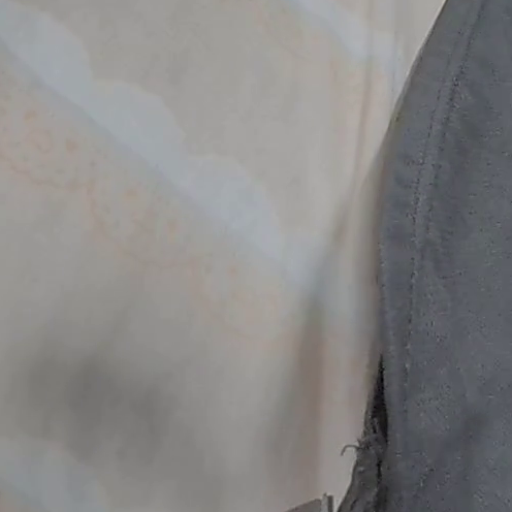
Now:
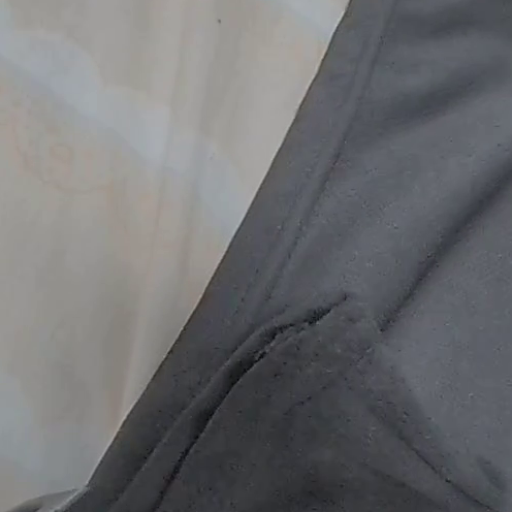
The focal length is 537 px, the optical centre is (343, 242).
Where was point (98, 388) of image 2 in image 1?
[324, 205]
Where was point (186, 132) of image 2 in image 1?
[376, 39]
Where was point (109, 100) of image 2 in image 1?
[323, 4]
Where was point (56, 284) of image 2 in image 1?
[294, 121]
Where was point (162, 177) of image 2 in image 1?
[363, 65]
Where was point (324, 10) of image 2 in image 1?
out of view
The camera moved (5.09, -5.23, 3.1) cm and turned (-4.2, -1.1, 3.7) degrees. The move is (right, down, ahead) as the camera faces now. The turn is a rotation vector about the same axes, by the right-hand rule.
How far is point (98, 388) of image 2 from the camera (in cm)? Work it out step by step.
Match in image 1: (324, 205)
Lens distortion: too large to triangulate
Depth by eye: about 11.0 cm
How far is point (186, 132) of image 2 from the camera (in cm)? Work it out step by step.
Match in image 1: (376, 39)
Lens distortion: too large to triangulate
Depth by eye: about 13.7 cm
